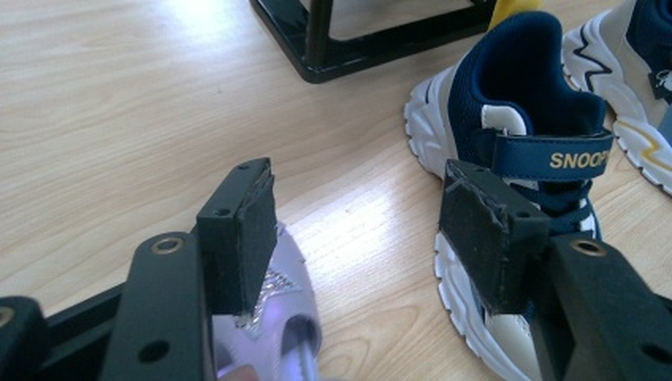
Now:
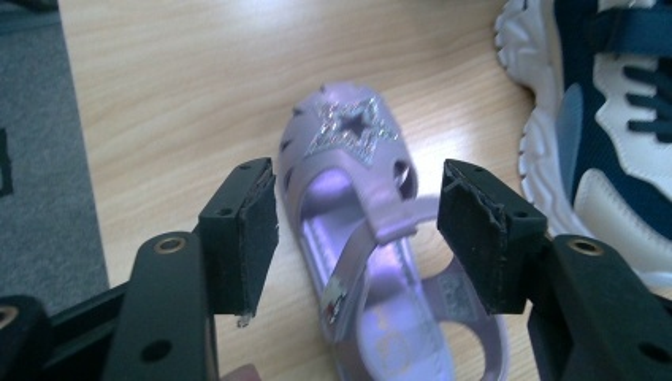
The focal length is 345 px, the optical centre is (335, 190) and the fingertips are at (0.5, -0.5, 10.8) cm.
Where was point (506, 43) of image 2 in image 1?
[414, 133]
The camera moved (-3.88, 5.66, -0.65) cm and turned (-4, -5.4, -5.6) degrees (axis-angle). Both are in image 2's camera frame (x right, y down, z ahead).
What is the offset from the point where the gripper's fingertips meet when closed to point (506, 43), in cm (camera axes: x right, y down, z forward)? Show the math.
In image 1: (414, 133)
Lens distortion: small
Corrected for the turn = (414, 133) rotated by (4, 5.4, 5.6) degrees = (457, 116)
Shift in y = 116 - 43 = 73 px
Pixels from centre = 116 - 190 = -74 px
Depth = (focal length * move down - pixels from centre * move ahead) / shift = (345 * 5.66 - (-74) * (-0.65)) / 73 = (1952.7 - 48.1) / 73 = 1904.6 / 73 = 26.1 cm
Right of the camera ≈ 13.1 cm
Down from the camera ≈ -11.2 cm
Offset = (right, down, depth) - fingertips = (13.1, -11.2, 26.1) - (0.5, -0.5, 10.8) = (12.6, -10.7, 15.3) cm
Between the fingers? no
